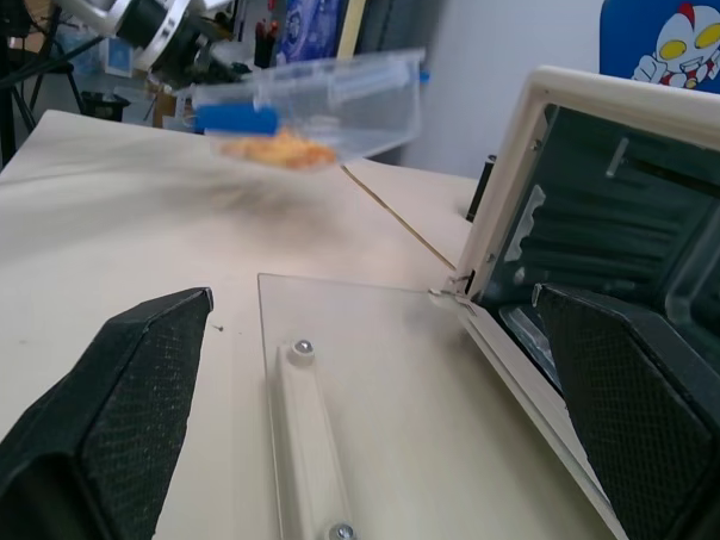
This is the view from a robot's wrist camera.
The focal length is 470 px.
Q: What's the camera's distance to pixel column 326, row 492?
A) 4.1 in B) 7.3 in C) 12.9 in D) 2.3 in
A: B) 7.3 in
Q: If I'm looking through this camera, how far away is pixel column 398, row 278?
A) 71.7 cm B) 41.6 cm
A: B) 41.6 cm
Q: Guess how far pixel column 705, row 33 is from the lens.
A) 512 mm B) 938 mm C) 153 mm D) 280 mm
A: A) 512 mm
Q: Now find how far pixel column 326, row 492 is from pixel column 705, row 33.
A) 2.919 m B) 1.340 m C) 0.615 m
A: C) 0.615 m
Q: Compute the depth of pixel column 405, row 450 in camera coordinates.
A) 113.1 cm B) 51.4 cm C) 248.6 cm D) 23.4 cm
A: D) 23.4 cm
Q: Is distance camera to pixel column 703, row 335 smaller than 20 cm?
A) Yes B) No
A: B) No
